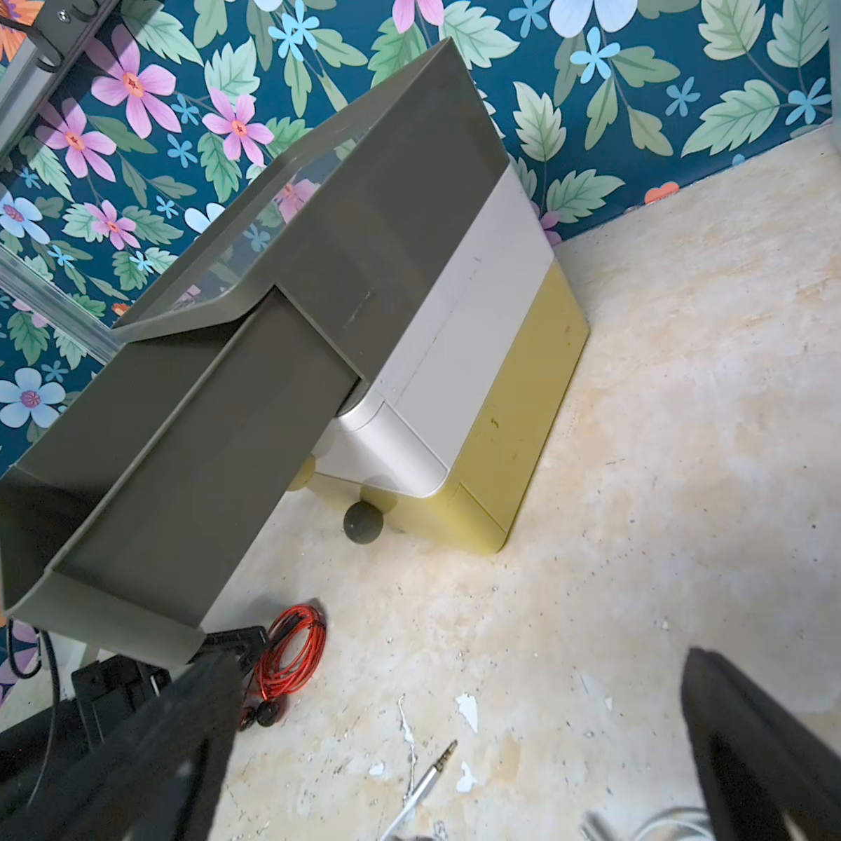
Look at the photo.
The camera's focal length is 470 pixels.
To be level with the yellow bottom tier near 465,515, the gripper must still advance 6 in.
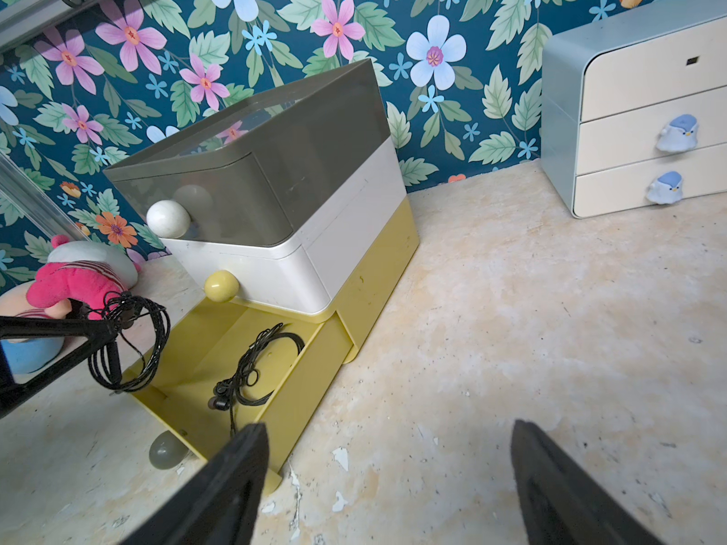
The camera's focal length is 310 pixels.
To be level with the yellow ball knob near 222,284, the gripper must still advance 7 in.
